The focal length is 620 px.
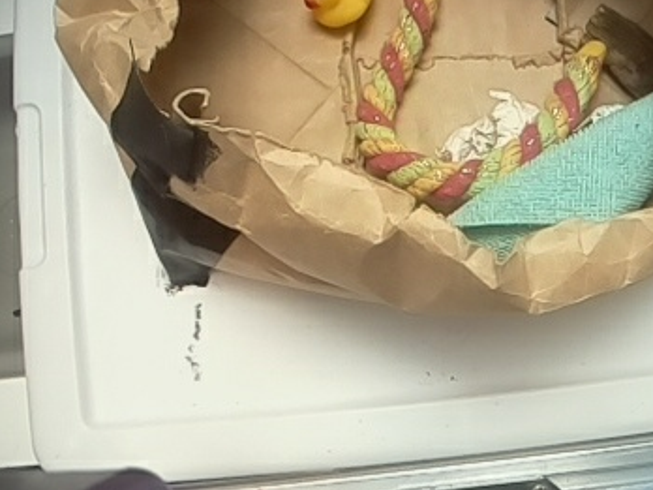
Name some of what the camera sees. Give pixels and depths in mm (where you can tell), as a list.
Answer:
- white lid (453, 357): 293 mm
- brown paper basin (323, 214): 190 mm
- multicolored rope (426, 179)
- teal cloth (584, 168): 247 mm

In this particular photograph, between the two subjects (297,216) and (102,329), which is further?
(102,329)

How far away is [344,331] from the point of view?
30.5cm

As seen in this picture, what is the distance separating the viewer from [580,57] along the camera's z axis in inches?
11.26

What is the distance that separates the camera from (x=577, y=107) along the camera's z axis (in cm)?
27.7

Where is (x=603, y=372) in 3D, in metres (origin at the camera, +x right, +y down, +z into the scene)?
(0.132, 0.061, 0.280)

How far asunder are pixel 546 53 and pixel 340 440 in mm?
219

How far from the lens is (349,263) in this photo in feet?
0.664

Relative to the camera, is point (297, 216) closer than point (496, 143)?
Yes

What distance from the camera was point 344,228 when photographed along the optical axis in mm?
189

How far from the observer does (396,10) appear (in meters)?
0.327

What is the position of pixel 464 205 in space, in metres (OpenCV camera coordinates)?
(0.059, -0.018, 0.267)

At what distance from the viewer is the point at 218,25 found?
0.342 m

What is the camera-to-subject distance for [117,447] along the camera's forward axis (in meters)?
0.317

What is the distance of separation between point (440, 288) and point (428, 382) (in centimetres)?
11.4

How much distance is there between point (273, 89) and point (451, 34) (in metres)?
0.096

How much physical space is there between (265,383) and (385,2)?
0.206 meters
